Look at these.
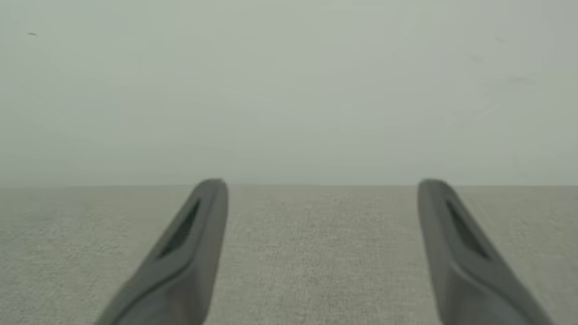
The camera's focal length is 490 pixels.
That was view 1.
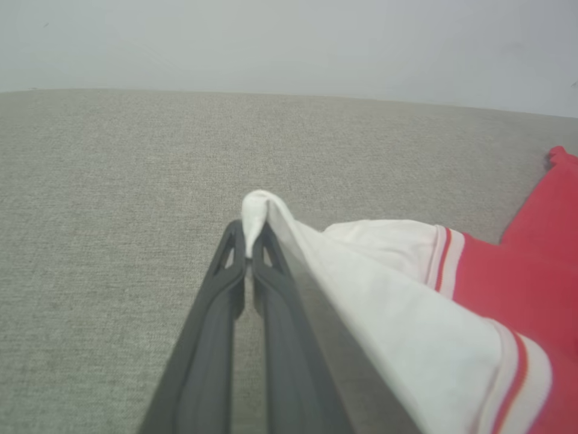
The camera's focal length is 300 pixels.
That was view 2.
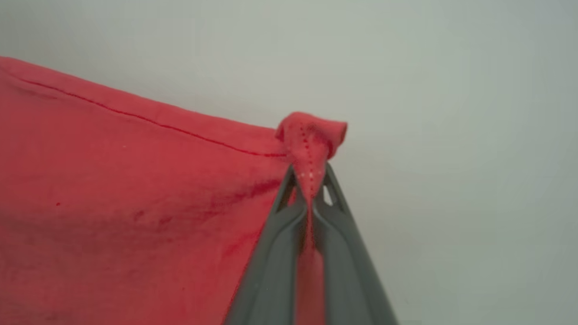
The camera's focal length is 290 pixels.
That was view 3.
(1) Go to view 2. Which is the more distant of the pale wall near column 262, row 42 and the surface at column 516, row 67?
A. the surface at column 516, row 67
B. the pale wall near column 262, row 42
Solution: A.
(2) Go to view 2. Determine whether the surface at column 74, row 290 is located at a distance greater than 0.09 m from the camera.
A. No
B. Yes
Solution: B.
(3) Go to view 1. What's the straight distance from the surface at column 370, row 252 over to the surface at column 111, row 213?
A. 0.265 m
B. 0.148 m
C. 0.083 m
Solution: A.
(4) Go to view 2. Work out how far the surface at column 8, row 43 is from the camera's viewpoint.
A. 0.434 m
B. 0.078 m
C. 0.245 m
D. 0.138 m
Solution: A.
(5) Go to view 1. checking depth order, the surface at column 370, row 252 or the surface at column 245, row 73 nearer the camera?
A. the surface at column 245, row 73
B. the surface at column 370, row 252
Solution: B.
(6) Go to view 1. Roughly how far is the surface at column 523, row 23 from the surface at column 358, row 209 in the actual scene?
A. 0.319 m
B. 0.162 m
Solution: A.
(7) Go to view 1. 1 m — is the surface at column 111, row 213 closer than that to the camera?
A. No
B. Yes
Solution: B.
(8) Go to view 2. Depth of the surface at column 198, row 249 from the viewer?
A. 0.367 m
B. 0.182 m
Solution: B.
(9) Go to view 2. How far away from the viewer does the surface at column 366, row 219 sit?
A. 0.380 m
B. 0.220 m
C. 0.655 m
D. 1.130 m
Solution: B.
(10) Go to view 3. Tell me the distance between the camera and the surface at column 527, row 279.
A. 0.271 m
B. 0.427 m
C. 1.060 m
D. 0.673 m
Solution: A.
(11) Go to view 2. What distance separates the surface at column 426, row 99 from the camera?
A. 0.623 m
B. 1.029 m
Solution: A.
